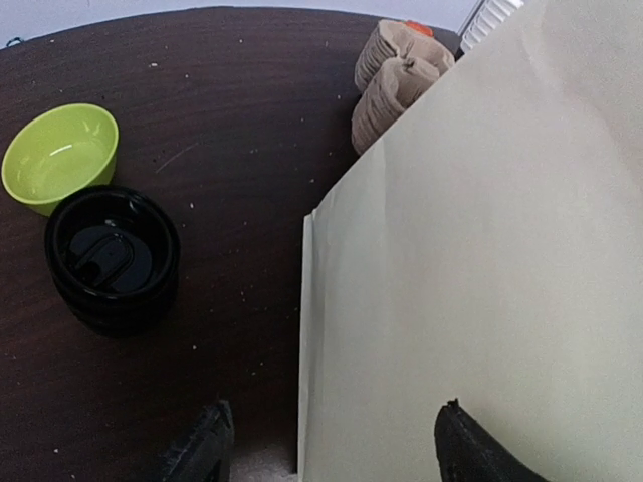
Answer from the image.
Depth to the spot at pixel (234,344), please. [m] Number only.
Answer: 0.243
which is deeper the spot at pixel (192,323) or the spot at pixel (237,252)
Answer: spot at pixel (237,252)
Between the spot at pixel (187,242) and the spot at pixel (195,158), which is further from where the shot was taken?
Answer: spot at pixel (195,158)
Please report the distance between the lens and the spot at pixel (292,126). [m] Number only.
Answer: 0.366
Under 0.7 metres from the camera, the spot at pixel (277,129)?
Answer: Yep
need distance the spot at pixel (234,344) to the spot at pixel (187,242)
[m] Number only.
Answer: 0.095
